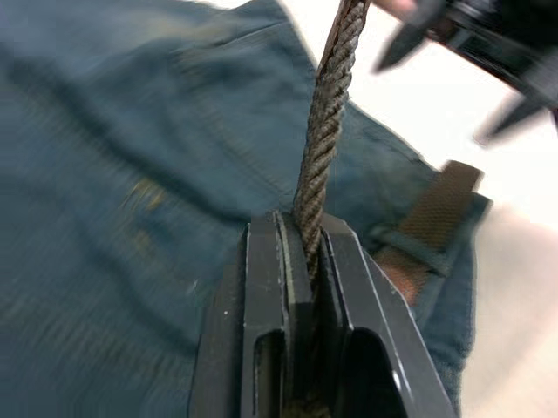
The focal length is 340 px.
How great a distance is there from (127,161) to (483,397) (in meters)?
0.231

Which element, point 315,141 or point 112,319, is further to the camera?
point 112,319

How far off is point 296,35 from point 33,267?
30.3 cm

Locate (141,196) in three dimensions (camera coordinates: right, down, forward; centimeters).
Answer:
(-7.1, -0.5, 18.1)

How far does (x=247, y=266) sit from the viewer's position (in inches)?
2.50

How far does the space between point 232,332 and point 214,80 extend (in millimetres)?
228

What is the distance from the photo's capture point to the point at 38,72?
21.0cm

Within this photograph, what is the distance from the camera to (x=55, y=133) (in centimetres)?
19.0

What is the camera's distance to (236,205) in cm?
20.0

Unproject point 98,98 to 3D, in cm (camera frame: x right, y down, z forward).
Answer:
(-11.0, -6.6, 21.1)

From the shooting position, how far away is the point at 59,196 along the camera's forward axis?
16.8cm

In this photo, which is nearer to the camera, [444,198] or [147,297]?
[147,297]

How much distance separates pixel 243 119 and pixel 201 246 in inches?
4.41

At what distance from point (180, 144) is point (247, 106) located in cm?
6.6

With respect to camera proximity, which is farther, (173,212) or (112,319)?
(173,212)

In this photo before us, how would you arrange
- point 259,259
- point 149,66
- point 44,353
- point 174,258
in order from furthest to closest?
1. point 149,66
2. point 174,258
3. point 44,353
4. point 259,259

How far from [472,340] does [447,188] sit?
112 millimetres

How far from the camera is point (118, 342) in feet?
0.445

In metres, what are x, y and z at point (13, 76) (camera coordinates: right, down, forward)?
(-0.156, -0.077, 0.203)

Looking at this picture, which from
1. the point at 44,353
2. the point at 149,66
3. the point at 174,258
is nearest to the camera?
the point at 44,353

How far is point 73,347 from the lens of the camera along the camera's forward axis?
13.1cm

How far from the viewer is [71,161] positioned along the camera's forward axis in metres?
0.182

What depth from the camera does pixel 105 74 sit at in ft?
0.723
